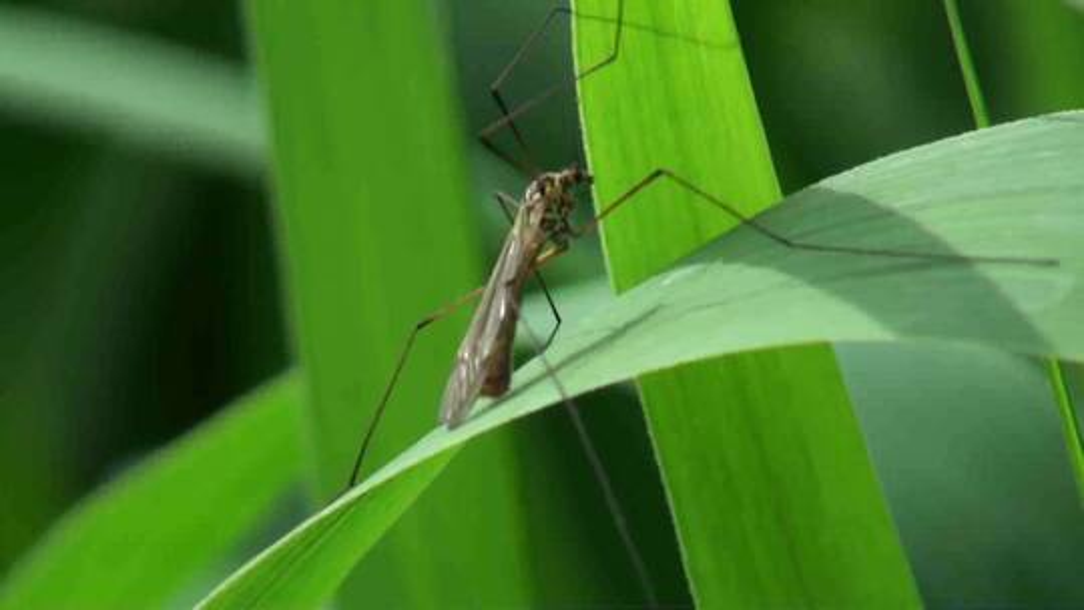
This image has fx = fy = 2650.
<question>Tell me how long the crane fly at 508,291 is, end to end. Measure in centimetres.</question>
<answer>2.0cm</answer>
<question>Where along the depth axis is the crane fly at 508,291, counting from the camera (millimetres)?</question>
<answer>184mm</answer>
